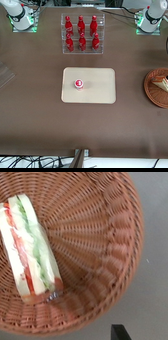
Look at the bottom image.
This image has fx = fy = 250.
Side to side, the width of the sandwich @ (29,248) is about 5.2 centimeters.
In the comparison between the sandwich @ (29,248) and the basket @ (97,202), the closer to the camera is the sandwich.
